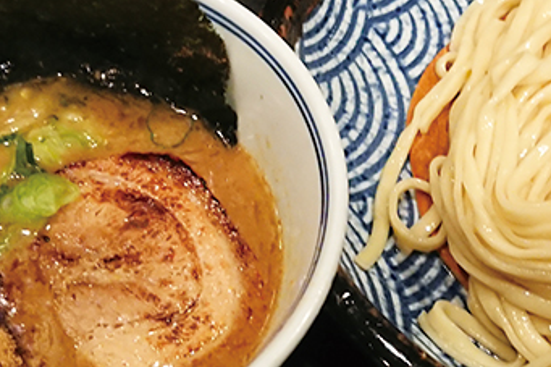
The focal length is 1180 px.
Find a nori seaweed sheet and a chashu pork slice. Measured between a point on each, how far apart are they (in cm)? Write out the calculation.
Nori seaweed sheet: pixel (34, 36), depth: about 31.7 cm
Chashu pork slice: pixel (141, 267), depth: about 30.3 cm
Offset in the image plane: about 6.8 cm
Depth offset = 31.7 - 30.3 = 1.4 cm
Straight-line distance = sqrt(offset in the image plane^2 + depth offset^2) = sqrt(6.8^2 + 1.4^2) = 6.9 cm
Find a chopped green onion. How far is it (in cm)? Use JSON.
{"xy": [34, 199], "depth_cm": 30.6}
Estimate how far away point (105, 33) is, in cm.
31.6
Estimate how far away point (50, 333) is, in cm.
29.1
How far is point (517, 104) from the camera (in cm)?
42.2
